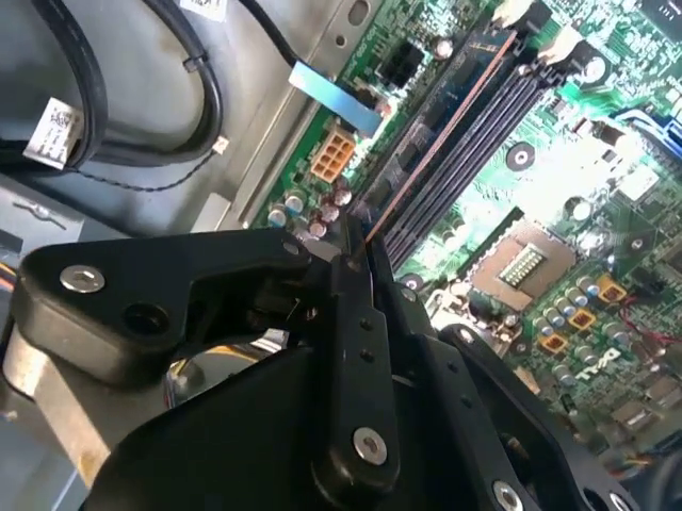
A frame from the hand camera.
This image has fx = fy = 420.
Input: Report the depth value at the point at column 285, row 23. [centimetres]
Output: 16.2 centimetres
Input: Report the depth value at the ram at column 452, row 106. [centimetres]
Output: 14.3 centimetres
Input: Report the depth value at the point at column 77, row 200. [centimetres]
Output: 19.5 centimetres
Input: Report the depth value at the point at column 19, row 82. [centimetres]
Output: 17.2 centimetres
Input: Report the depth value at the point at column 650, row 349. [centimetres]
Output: 22.4 centimetres
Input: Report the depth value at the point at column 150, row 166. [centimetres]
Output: 18.3 centimetres
